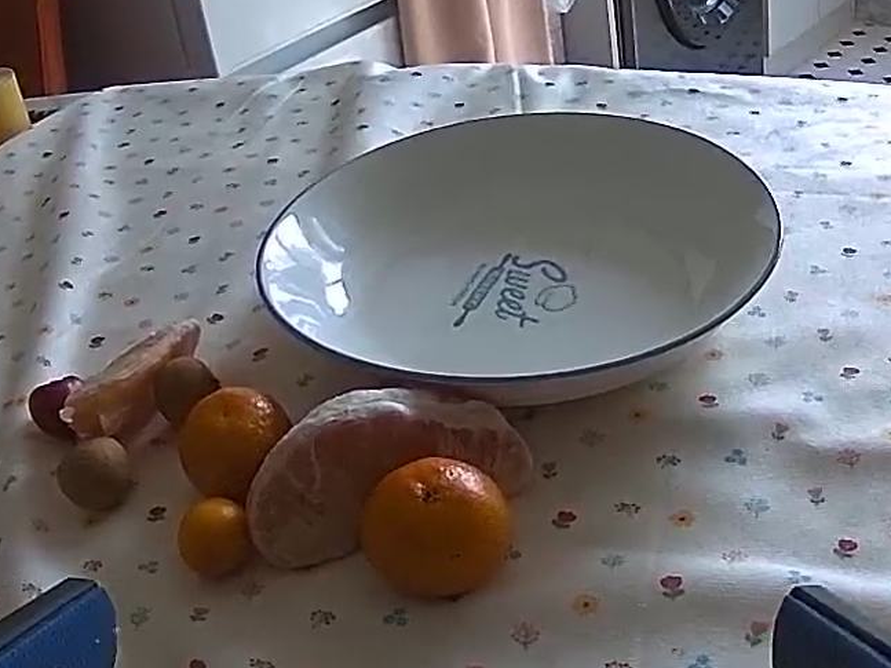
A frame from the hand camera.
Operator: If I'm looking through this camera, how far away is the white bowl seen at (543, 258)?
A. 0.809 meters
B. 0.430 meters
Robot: B.
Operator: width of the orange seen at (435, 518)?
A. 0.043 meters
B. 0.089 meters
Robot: A.
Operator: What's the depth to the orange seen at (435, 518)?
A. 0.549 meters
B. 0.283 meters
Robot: B.
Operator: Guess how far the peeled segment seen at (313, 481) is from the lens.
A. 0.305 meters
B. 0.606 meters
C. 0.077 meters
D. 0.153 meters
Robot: A.
